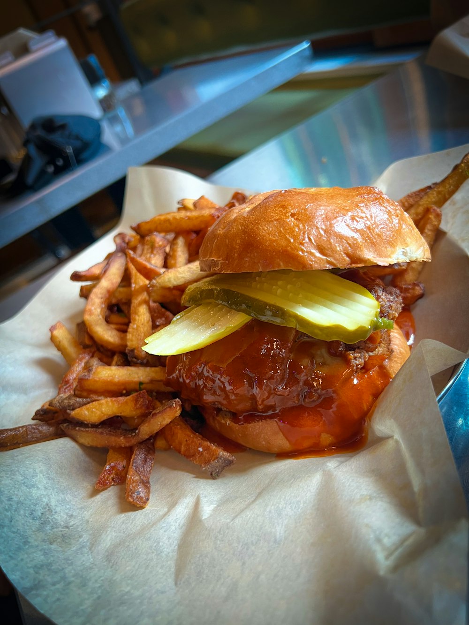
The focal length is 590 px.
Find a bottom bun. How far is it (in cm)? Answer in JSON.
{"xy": [312, 417], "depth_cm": 28.7}
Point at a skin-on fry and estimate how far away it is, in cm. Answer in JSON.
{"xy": [123, 434], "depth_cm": 31.0}
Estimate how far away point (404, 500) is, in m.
0.226
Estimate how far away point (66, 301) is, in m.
0.427
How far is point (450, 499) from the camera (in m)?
0.212
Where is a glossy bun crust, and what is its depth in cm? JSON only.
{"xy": [312, 232], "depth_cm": 26.5}
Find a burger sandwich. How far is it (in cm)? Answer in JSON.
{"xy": [294, 317], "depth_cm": 26.5}
